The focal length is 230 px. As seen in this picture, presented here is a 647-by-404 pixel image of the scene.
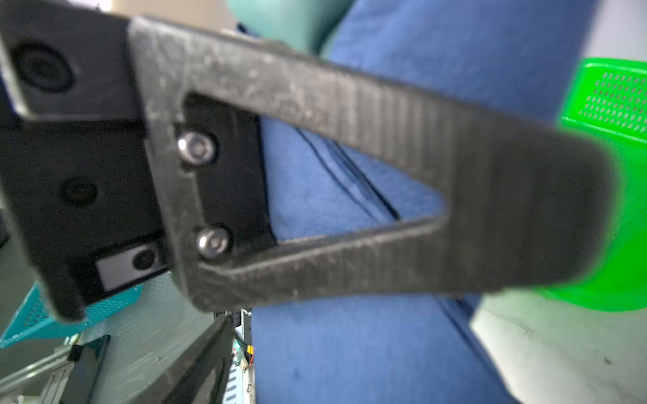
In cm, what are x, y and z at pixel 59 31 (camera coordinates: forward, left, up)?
(4.2, 4.8, 2.8)

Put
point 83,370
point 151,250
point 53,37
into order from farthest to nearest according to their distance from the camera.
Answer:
point 83,370 → point 151,250 → point 53,37

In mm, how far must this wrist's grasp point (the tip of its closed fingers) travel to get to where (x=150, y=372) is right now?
539

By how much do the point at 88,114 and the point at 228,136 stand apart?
1.05 inches

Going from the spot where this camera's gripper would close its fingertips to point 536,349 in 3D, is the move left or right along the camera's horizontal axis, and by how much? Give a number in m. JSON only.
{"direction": "right", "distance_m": 0.263}

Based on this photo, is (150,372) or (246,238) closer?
(246,238)

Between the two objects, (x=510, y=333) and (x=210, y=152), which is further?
(x=510, y=333)

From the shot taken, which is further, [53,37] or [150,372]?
[150,372]

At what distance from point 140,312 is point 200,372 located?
0.639 m

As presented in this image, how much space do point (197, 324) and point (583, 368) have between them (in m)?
0.583

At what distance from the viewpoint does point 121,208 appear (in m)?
0.056

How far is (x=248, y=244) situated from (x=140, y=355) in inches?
24.07

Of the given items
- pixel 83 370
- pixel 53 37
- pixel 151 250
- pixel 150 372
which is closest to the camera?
pixel 53 37

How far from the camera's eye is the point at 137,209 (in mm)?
59

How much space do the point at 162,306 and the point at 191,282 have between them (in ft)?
1.996

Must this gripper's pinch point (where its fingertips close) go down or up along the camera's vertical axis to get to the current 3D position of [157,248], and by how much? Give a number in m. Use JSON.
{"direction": "up", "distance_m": 0.035}

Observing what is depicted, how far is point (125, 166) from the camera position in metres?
0.055

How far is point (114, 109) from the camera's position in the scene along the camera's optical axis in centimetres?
4.9

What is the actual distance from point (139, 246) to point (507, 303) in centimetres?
41.2

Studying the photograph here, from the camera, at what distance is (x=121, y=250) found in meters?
0.062

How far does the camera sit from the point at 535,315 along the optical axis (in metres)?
0.290

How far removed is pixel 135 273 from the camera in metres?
0.065

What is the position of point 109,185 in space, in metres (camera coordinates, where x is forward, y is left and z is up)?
(0.054, 0.050, 0.002)

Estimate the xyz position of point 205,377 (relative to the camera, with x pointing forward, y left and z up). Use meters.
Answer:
(0.071, 0.036, -0.054)

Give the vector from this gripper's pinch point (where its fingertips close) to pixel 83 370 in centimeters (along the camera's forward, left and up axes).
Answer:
(38.7, 50.1, -30.0)

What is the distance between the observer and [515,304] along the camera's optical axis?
304 mm

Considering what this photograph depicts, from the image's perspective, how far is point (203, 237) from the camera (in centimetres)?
5.3
